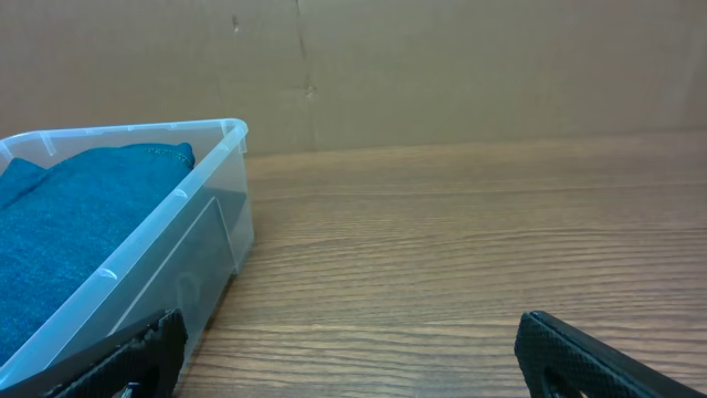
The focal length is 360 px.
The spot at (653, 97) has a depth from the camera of 23.2 inches.
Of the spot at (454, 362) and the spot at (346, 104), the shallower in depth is the spot at (454, 362).
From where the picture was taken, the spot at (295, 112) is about 24.3 inches away.
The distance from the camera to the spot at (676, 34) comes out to 21.5 inches.
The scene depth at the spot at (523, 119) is 24.1 inches.
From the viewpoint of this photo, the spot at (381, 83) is 23.3 inches away.
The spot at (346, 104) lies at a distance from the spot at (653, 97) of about 20.1 inches.
